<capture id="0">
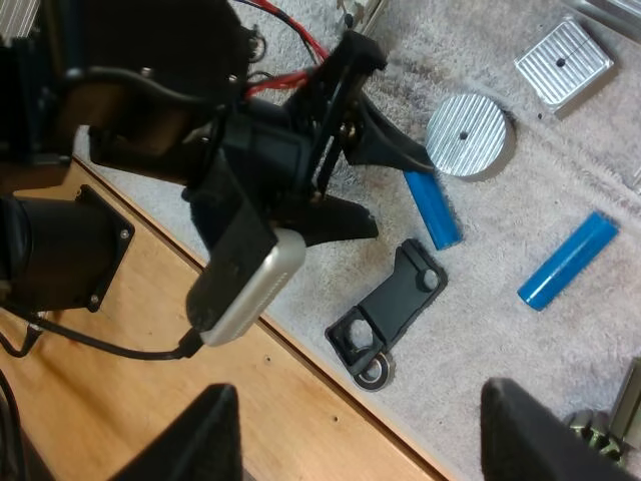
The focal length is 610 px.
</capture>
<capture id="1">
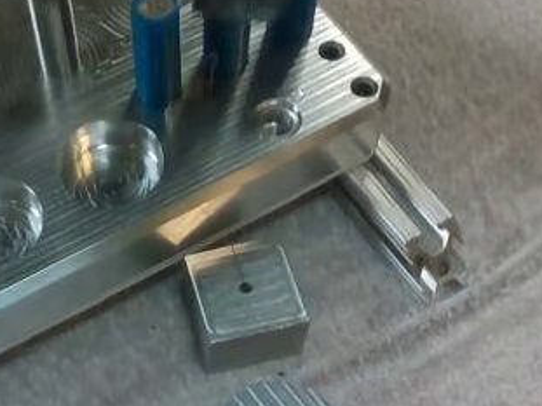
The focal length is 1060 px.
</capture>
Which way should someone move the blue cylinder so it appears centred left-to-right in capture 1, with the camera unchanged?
Right
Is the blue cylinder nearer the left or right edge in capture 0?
Right
